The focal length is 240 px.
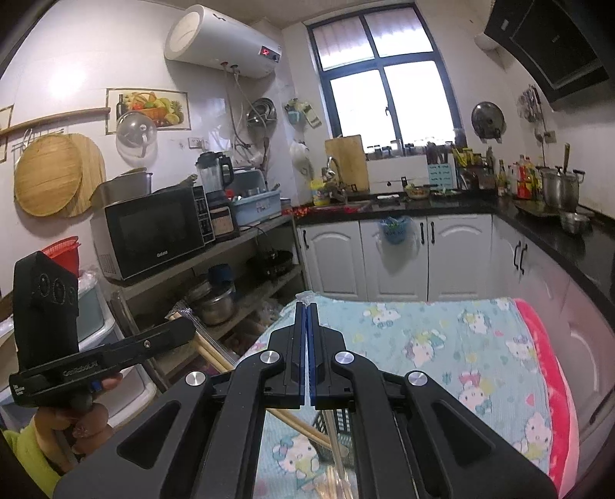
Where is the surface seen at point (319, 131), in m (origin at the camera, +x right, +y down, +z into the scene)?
(0.124, -1.020, 1.810)

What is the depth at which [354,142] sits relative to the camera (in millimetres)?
1711

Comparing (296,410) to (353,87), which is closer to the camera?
(296,410)

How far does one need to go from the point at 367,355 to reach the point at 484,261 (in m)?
1.080

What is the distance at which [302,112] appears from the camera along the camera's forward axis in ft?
5.748

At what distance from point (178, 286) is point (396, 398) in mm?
1229

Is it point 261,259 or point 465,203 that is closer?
point 465,203

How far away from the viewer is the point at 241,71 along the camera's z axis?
1317 millimetres

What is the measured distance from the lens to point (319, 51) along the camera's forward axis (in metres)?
1.654

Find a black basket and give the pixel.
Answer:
[340, 420]

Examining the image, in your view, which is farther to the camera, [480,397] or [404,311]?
[404,311]

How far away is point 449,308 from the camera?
0.574 meters

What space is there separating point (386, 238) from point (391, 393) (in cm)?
128.6

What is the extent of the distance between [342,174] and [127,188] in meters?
1.547

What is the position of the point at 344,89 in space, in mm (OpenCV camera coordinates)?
(348, -1443, 1709)

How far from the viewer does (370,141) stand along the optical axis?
69.36 inches

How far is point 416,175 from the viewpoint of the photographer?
1588mm

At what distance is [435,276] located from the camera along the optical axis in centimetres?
126.4
